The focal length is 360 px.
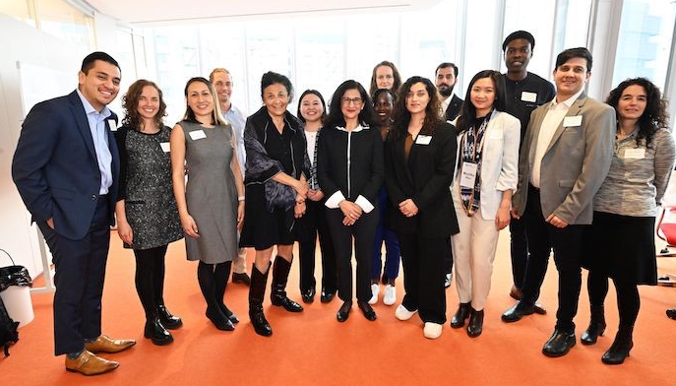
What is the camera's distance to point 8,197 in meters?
3.20

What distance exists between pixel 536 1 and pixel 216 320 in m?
6.40

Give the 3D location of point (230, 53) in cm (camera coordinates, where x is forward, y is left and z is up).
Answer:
(843, 249, 323)

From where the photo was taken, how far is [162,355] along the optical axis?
2.34m

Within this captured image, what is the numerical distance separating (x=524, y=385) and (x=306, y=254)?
170 centimetres

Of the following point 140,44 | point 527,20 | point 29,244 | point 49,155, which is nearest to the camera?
point 49,155

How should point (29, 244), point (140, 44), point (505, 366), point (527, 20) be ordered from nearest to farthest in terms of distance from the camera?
point (505, 366)
point (29, 244)
point (527, 20)
point (140, 44)

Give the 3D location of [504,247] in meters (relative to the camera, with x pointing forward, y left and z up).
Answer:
(4.45, -2.05, -0.67)

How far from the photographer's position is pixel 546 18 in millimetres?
5280

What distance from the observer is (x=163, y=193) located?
2.32m

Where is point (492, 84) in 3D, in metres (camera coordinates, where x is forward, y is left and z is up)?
(2.23, -0.95, 0.67)

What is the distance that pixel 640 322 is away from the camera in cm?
272

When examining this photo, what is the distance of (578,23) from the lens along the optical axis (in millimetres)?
4580

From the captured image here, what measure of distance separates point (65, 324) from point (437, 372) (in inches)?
84.3

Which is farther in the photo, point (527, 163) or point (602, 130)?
point (527, 163)

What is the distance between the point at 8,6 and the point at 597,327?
18.6ft

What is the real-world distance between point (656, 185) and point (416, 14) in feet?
20.9

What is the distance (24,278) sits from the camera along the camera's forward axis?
2.68 m

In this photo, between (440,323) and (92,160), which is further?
(440,323)

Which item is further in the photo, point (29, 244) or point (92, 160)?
point (29, 244)

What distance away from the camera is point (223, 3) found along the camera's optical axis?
18.5 feet

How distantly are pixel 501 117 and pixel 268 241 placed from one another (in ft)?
5.55

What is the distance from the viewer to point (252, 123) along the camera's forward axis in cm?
242
